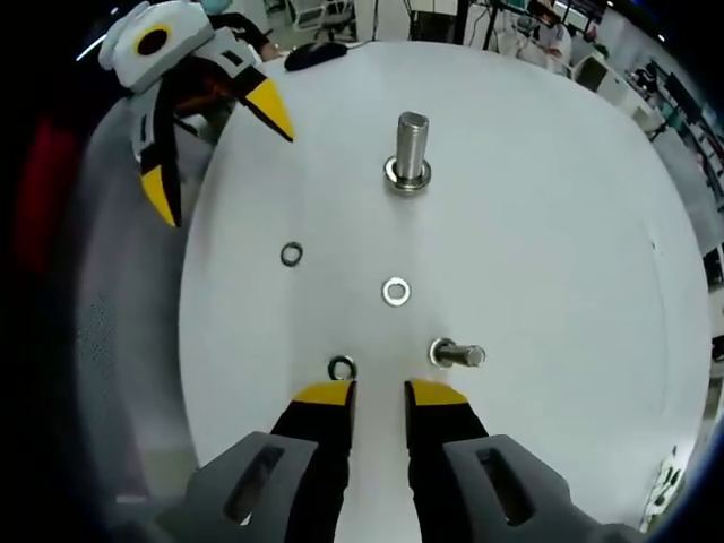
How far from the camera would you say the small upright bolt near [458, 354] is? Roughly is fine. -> About 11 cm.
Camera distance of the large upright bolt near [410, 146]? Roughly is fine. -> About 13 cm.
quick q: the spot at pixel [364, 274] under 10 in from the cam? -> Yes.
